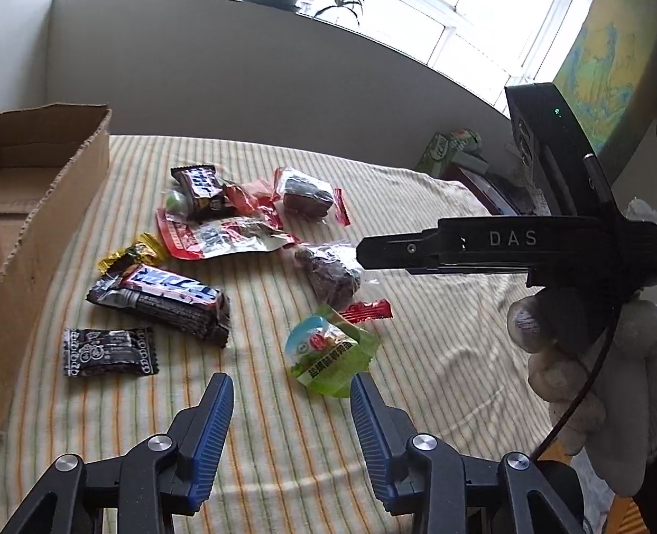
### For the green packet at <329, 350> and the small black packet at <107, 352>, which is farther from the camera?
Farther: the green packet

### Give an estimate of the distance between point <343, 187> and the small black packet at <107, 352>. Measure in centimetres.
Best guess: 30.4 cm.

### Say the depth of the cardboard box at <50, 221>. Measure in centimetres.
Its depth is about 13.0 cm.

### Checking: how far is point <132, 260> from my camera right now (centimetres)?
17.5 cm.

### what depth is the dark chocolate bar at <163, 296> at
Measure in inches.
About 6.2 in.

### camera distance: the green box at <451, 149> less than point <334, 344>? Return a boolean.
False

